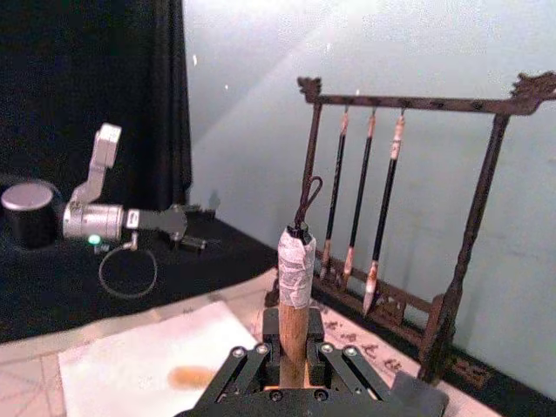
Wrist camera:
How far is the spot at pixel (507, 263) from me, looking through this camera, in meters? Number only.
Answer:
0.455
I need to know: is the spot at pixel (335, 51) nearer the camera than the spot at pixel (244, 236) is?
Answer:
yes
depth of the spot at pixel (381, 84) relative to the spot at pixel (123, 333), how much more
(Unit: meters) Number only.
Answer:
0.097
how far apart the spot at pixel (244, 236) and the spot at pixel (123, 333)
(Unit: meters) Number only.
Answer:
0.463
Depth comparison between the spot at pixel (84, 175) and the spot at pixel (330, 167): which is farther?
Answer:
spot at pixel (84, 175)
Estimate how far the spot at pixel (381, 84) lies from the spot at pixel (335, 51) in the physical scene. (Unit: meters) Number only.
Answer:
0.123
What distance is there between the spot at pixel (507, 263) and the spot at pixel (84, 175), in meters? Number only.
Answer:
1.043
